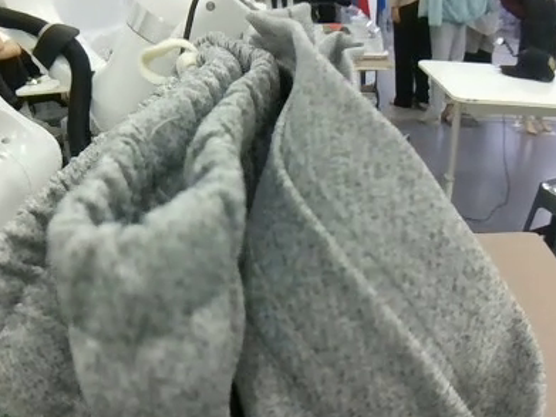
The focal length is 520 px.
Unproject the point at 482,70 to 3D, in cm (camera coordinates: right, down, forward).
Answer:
(88.1, -58.3, 203.3)

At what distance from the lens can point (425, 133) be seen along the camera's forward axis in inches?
151.15

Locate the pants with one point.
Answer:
(253, 278)

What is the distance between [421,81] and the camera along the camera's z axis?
4.24 meters

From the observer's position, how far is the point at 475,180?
10.209 feet

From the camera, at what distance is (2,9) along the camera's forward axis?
1.421 ft

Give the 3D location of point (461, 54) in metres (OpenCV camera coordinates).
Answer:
(1.438, -1.182, 3.718)

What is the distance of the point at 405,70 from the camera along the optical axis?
4.19 m

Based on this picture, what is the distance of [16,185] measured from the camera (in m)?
0.59

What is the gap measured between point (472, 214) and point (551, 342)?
2232 mm

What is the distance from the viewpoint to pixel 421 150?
354.8 centimetres

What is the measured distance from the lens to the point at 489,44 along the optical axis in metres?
3.76

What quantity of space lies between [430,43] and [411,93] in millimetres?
541
